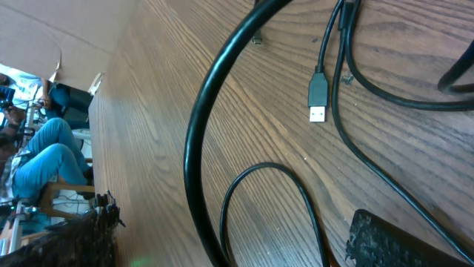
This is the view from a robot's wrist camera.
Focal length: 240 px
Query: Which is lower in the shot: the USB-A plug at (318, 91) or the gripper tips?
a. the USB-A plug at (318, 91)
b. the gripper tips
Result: b
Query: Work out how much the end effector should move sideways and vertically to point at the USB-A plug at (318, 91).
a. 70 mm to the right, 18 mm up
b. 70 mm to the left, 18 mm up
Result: a
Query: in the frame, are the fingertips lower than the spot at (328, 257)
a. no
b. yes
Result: a
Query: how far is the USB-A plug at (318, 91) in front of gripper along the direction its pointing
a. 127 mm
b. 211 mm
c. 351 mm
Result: a
